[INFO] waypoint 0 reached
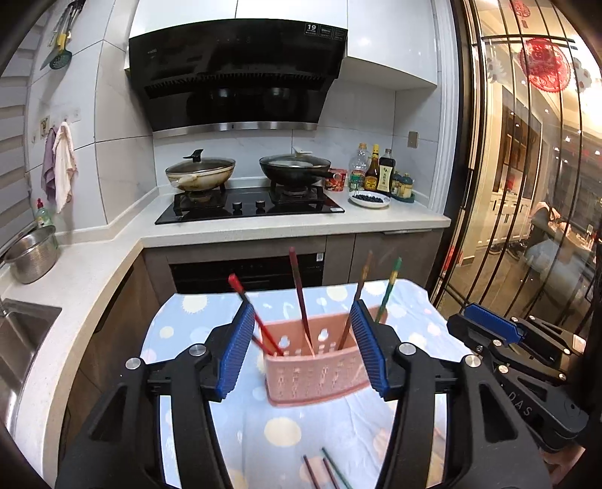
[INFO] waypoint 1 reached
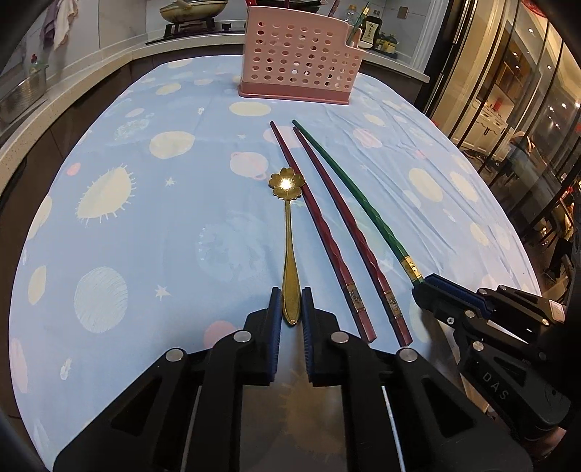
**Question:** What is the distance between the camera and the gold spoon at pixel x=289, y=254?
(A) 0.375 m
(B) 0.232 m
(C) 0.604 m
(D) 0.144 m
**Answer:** (D) 0.144 m

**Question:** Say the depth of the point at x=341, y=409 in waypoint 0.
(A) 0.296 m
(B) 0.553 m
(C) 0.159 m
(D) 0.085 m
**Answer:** (A) 0.296 m

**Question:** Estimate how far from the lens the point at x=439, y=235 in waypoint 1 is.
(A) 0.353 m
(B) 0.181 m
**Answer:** (B) 0.181 m

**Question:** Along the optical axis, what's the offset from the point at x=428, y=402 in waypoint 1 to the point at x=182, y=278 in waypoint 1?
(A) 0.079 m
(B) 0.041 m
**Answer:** (A) 0.079 m

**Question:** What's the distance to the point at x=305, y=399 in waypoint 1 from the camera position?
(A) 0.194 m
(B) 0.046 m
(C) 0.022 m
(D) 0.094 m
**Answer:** (D) 0.094 m

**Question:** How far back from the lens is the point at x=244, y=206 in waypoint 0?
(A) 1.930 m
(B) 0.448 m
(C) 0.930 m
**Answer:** (C) 0.930 m

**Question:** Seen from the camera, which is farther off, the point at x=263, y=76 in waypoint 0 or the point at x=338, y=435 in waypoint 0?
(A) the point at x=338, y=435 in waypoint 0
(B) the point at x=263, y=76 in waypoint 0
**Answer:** (B) the point at x=263, y=76 in waypoint 0

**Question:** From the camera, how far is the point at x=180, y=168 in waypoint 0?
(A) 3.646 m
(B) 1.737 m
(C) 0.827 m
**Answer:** (C) 0.827 m

